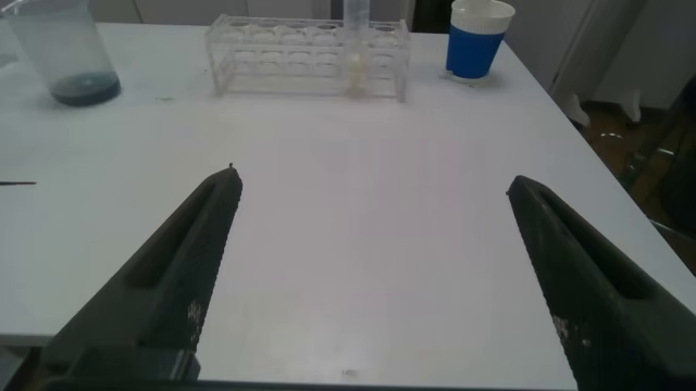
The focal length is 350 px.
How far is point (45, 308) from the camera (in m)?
0.237
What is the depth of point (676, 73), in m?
1.612
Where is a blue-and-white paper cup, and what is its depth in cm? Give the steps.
Pixel: (482, 16)
Opposite edges: (449, 37), (500, 43)
Size in pixels = √((500 - 449)² + (43 - 37)²) = 51 px
Real size ≈ 6.4 cm
Depth = focal length × real size / size in pixels = 350 × 6.4 / 51 = 43.9 cm
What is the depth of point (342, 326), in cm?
23.4
